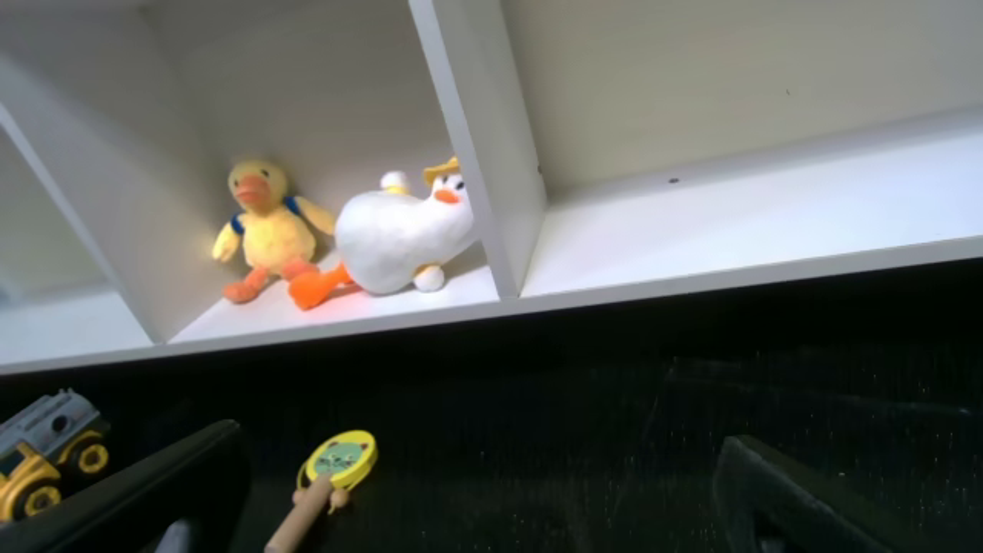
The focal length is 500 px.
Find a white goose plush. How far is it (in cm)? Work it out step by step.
Pixel: (404, 232)
Endpoints: (367, 192), (390, 292)
Span in the image = sqrt((390 - 367)^2 + (292 - 192)^2) = 103 px
Physical span: about 7.6 cm
Depth = focal length * physical span / span in the image = 500 * 7.6 / 103 = 36.9 cm
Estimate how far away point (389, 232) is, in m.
0.352
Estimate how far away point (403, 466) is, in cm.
34.5
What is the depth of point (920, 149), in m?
0.352
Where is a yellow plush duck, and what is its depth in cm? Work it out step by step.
Pixel: (271, 231)
Endpoints: (224, 226), (314, 245)
Span in the image = sqrt((314 - 224)^2 + (245 - 226)^2) = 92 px
Physical span: about 8.4 cm
Depth = focal length * physical span / span in the image = 500 * 8.4 / 92 = 45.7 cm
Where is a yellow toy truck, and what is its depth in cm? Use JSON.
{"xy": [52, 437], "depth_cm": 41.5}
